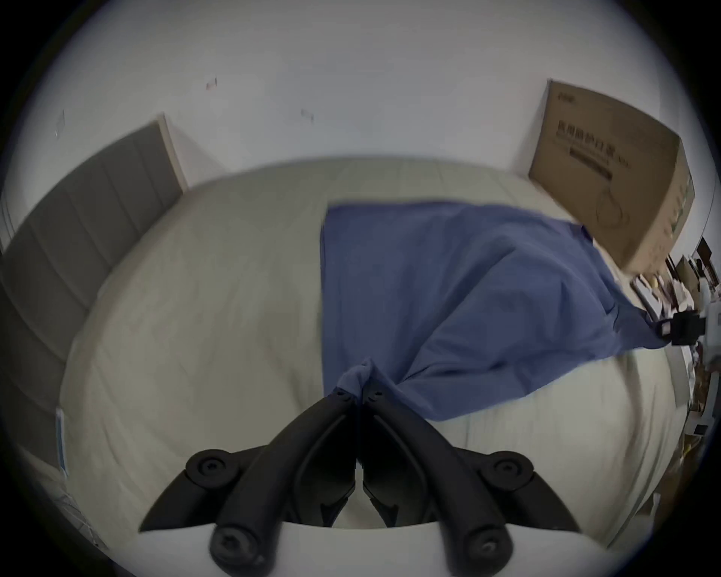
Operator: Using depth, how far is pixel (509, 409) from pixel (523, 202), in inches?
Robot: 21.3 in
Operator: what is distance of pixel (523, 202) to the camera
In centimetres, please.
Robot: Pixel (523, 202) sits about 43.7 cm away.
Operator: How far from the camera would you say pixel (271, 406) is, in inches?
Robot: It's about 6.2 in away.
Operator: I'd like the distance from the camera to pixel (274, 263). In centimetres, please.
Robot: Approximately 27.5 cm.
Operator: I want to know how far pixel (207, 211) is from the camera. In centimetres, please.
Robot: I'd estimate 41.3 cm.
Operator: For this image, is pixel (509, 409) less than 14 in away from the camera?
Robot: Yep.
